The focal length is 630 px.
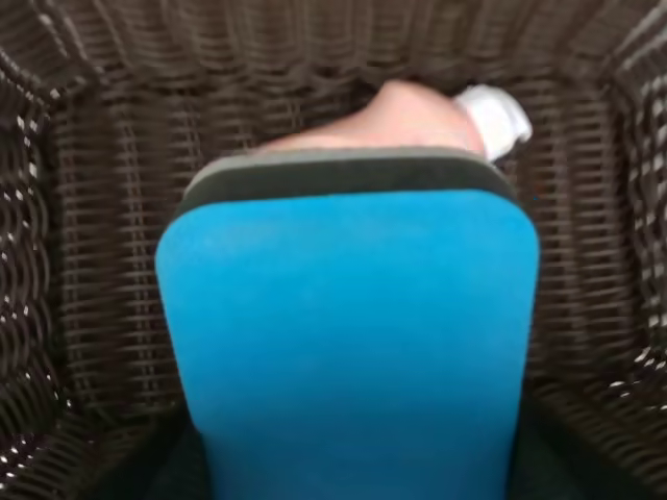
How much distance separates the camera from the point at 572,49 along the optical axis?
0.850ft

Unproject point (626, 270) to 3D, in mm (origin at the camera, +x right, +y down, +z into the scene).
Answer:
(118, 7, 261)

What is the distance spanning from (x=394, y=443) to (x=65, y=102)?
218mm

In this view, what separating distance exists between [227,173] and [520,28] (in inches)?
7.86

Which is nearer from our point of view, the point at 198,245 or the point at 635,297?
the point at 198,245

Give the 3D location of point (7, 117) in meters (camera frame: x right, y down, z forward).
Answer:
(-0.123, -0.050, 0.236)

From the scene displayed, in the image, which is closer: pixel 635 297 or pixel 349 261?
pixel 349 261

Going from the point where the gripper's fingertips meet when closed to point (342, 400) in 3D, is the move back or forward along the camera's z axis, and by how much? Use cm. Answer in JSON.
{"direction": "back", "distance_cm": 3.1}

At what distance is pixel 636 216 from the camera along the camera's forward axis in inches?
10.26

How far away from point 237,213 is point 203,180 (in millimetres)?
10

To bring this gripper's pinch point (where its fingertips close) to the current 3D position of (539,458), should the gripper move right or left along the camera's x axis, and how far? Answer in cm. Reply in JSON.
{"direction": "right", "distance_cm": 2.4}

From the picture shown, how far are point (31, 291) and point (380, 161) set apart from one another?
0.20m

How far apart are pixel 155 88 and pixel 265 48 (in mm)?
48

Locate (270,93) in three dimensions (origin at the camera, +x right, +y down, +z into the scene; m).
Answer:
(-0.028, -0.066, 0.263)

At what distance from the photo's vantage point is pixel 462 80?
0.26 metres

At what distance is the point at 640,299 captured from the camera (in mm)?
260

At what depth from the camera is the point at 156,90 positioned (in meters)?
0.26

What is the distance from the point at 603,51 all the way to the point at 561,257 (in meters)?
0.09

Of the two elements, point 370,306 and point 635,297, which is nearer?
point 370,306

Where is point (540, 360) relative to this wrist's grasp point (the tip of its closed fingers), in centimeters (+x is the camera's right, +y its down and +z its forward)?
(7.8, 1.3, 13.2)

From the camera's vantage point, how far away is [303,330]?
8.6 centimetres

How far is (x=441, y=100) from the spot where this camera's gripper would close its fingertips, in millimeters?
148

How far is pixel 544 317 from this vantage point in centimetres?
25.7

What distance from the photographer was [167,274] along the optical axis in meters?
0.08

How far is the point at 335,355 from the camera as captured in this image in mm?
88
